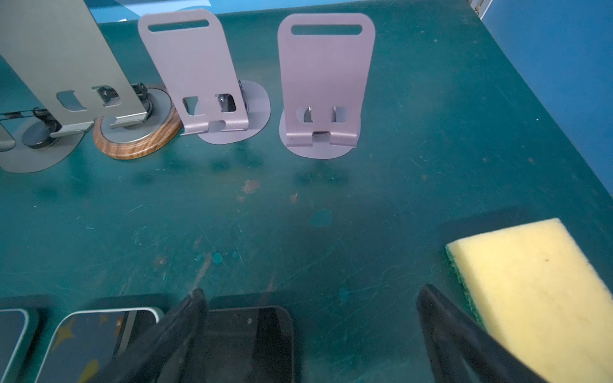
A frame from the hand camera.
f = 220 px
Q1. alignment move for the phone at column 94, row 334?
A1. Approximately 13.8 cm to the left and 6.2 cm down.

Q2. How far from the camera would you say the phone at column 94, row 334 is?
A2. The phone at column 94, row 334 sits about 14.1 cm away.

